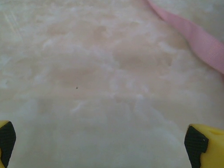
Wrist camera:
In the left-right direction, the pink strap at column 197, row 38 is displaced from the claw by 118mm right.
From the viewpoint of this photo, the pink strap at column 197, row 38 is 205mm away.
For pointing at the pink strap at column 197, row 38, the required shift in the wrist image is up.
